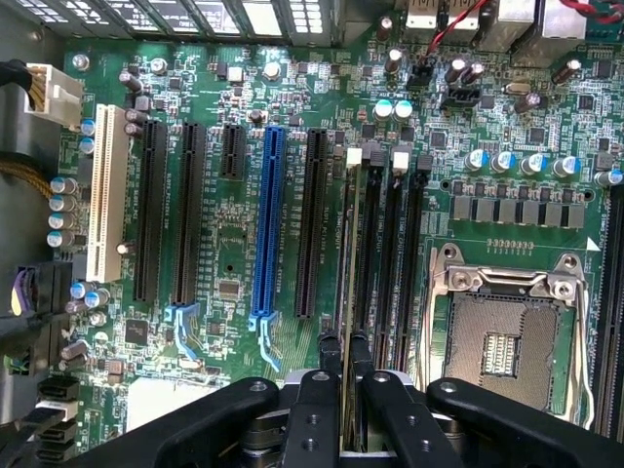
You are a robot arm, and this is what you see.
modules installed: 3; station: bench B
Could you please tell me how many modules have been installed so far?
3 modules

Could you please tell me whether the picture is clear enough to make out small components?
Yes, the scene is well lit and fairly sharp, so many small components can be made out.

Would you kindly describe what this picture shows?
A black gripper holds a thin, upright board at a row of slots on a green computer motherboard, seen from above.

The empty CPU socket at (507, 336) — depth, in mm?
183 millimeters

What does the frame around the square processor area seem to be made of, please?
It seems to be made of silvery metal.

